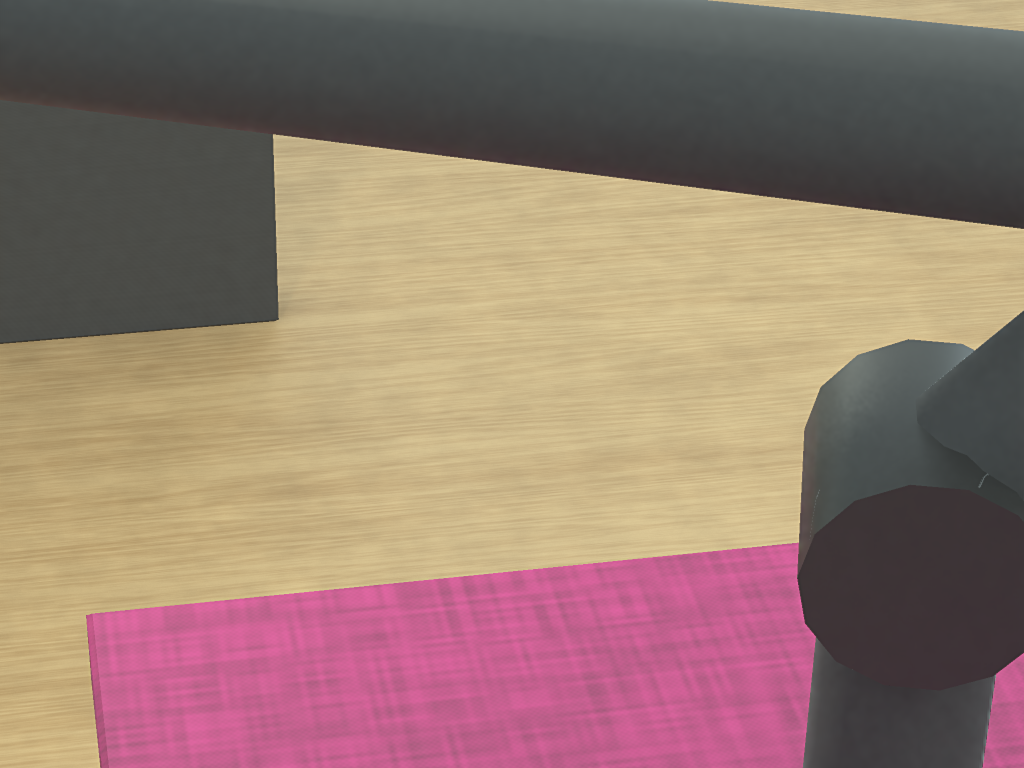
Operator: Which is closer: the point at column 806, row 660, the point at column 143, row 338?
Robot: the point at column 806, row 660
Operator: What distance is there between the point at column 69, row 377 and the point at column 493, row 331 (meters)?
Robot: 0.42 m
Operator: Give me the range from the camera to the point at column 374, row 625. Use meters.
Robot: 0.84 m
Operator: What depth would a depth sensor at the camera report for the point at column 89, row 46 (meters)?
Robot: 0.63 m
